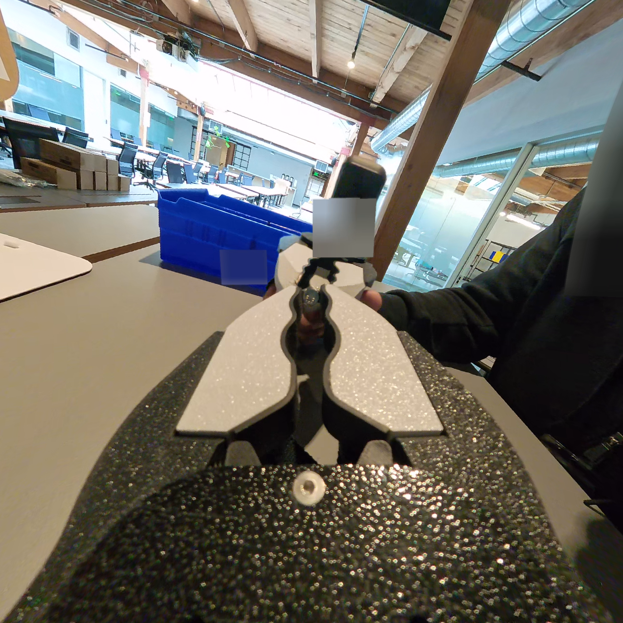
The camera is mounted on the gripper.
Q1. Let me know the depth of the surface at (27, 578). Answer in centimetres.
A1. 10.4 cm

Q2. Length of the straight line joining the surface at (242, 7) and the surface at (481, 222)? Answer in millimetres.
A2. 4763 mm

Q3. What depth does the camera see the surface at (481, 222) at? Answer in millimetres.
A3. 2880 mm

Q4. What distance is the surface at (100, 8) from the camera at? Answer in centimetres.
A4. 422.7 cm

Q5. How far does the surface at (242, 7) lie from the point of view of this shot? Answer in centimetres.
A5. 395.2 cm

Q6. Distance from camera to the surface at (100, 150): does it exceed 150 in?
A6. Yes

